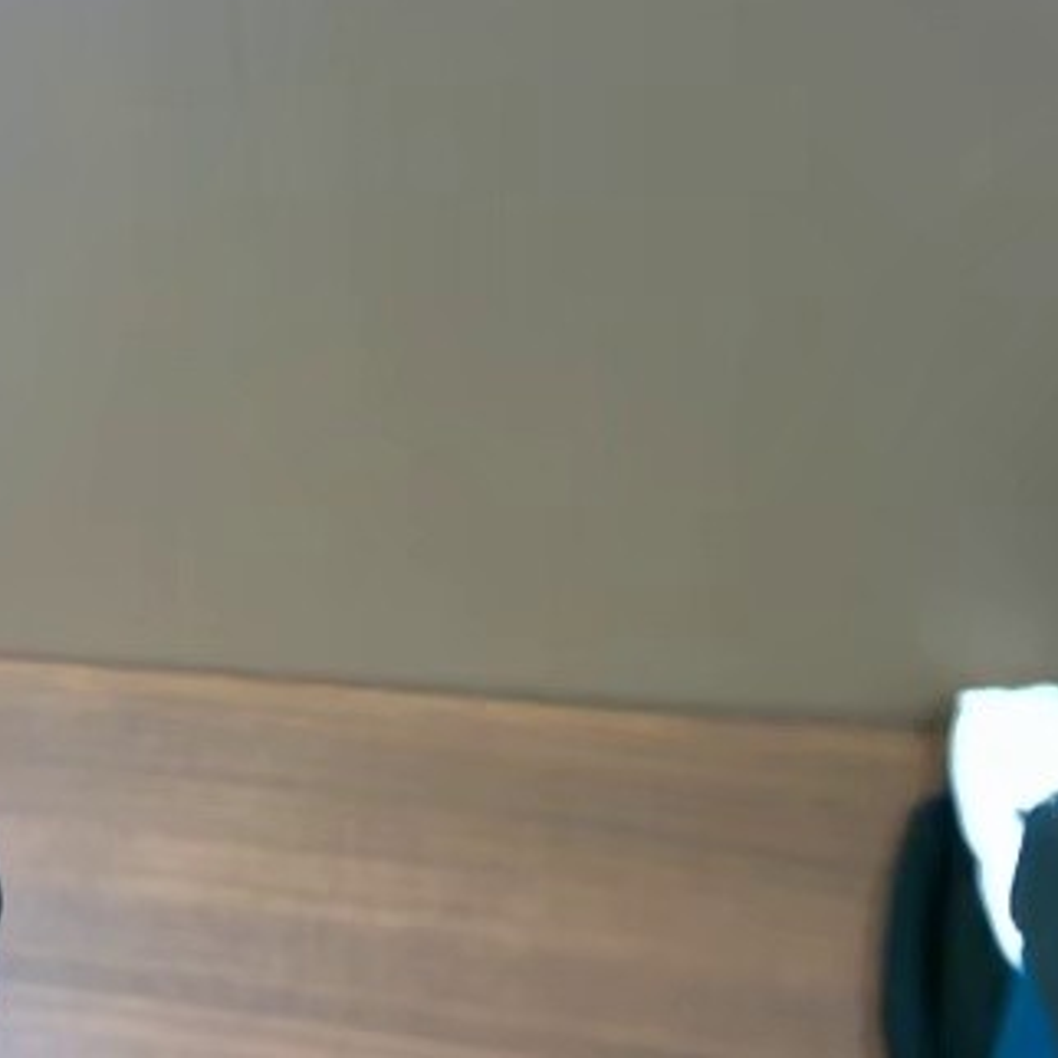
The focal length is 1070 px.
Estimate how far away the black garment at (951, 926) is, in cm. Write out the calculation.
Real span ≈ 4.1 cm
Edge pixels: (889, 923), (987, 928)
Span in the image = √((987 − 889)² + (928 − 923)²) = 98 px
Distance = focal length × real span ÷ span in the image = 1070 × 4.1 ÷ 98 = 44.8 cm
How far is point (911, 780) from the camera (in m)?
0.57
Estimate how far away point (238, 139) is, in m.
0.51
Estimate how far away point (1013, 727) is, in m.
0.56
